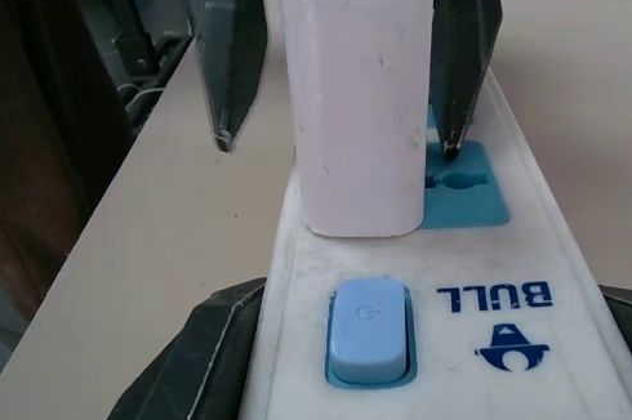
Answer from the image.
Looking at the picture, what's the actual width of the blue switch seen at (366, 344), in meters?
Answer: 0.011 m
